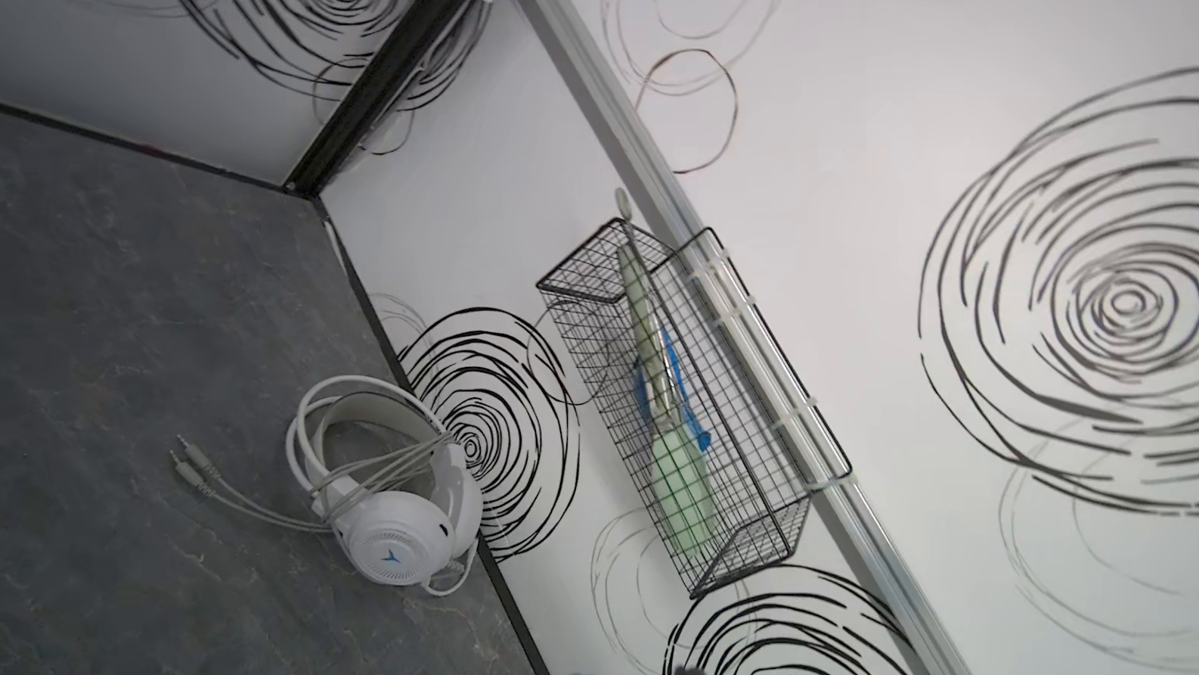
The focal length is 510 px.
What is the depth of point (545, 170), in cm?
62.3
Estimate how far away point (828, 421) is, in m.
0.50
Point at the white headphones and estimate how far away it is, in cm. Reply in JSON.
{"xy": [400, 531], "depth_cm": 46.4}
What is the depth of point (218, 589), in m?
0.40
